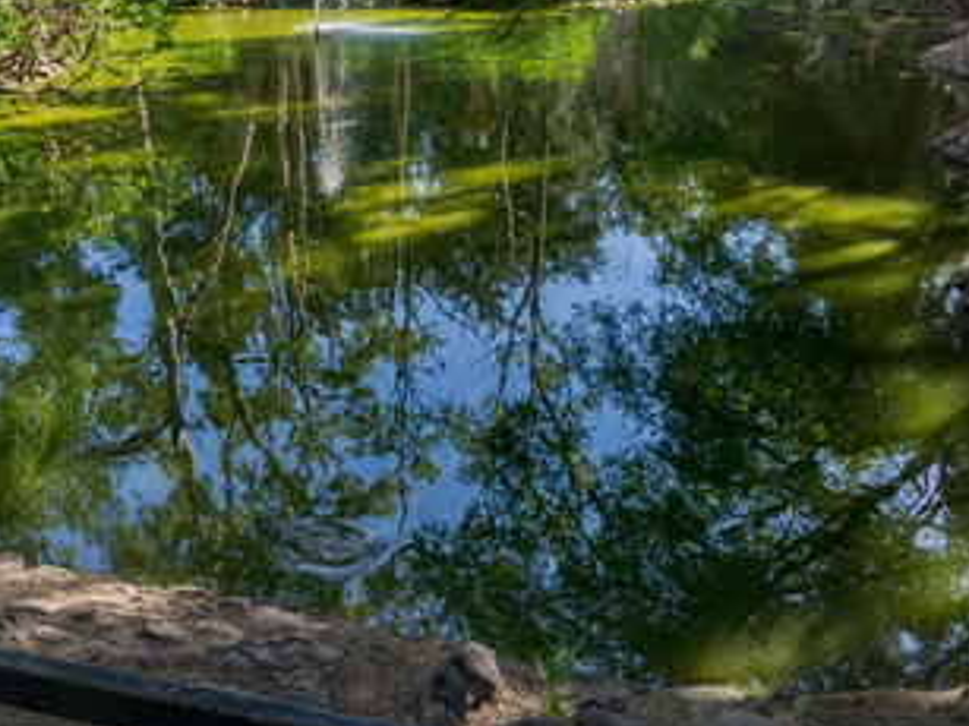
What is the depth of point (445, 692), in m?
3.01
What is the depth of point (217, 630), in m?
3.40
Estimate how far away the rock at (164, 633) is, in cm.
327.3
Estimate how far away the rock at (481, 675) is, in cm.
313.7
